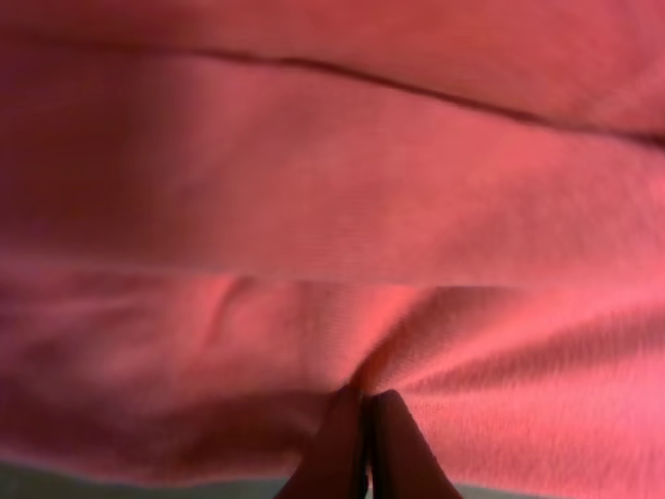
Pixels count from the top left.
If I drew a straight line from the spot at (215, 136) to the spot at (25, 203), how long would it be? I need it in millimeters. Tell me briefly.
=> They're about 36 millimeters apart.
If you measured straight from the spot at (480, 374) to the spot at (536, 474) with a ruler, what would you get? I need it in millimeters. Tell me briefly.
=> Around 31 millimeters, point to point.
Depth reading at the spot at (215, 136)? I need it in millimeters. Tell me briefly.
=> I'd estimate 82 millimeters.
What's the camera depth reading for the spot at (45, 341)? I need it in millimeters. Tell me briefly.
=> I'd estimate 93 millimeters.
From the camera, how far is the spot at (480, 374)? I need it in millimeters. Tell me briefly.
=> About 94 millimeters from the camera.
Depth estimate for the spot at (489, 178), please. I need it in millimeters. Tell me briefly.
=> Its depth is about 85 millimeters.
